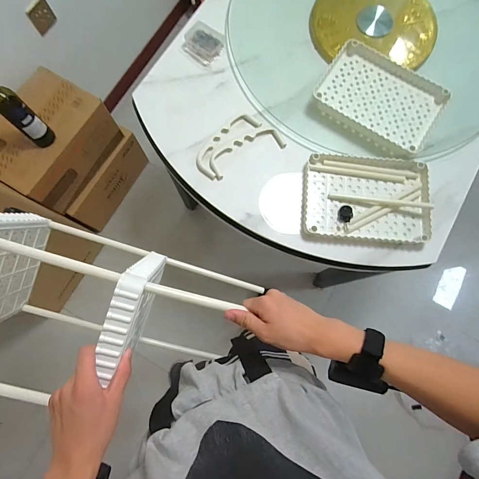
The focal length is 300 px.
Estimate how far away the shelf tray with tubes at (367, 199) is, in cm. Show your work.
Edge pixels: (301, 196), (433, 205)
True size ≈ 30.9 cm
Size in the image = √((433 - 301)² + (205 - 196)²) = 132 px
Distance = focal length · true size / size in the image = 300 · 30.9 / 132 = 70.2 cm
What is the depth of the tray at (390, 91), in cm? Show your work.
Edge pixels: (327, 69), (431, 129)
True size ≈ 29.7 cm
Size in the image = √((431 - 327)² + (129 - 69)²) = 120 px
Distance = focal length · true size / size in the image = 300 · 29.7 / 120 = 74.2 cm
